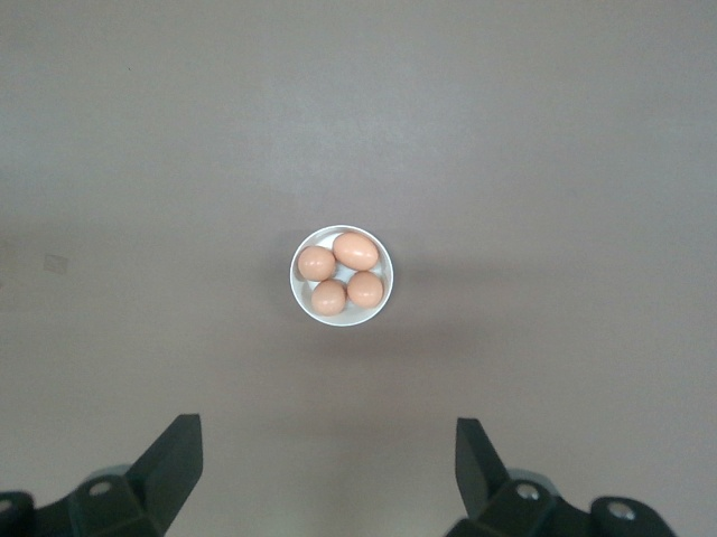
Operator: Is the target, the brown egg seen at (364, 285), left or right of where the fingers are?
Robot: right
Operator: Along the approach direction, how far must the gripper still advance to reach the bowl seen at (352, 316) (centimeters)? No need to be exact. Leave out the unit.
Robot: 35
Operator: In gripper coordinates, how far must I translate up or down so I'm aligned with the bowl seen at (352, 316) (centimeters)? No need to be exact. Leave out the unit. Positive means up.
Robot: -4
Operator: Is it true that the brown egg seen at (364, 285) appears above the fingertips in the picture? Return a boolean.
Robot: True
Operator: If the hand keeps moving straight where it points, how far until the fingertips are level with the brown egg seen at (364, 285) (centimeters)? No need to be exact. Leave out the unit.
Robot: 34
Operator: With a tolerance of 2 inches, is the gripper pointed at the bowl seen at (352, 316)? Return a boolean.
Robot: True
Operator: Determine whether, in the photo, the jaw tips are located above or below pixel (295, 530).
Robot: Above
